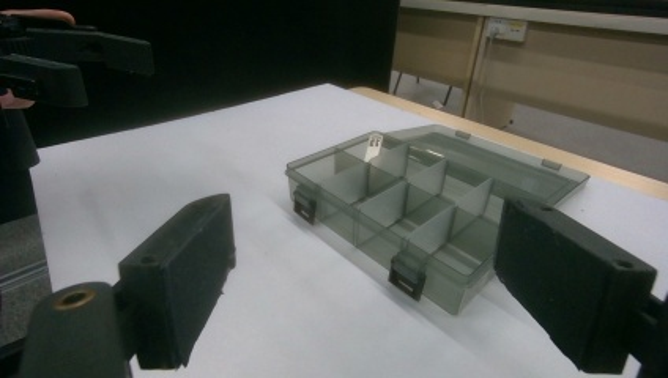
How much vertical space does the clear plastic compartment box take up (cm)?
4.5
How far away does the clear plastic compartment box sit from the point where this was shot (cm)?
29.5
